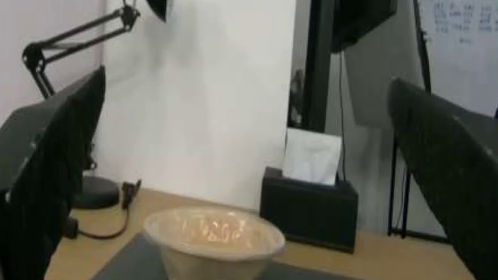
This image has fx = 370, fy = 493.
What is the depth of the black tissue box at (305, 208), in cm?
74.4
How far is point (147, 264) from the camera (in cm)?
59.4
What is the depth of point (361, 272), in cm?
67.0
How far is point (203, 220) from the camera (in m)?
0.62
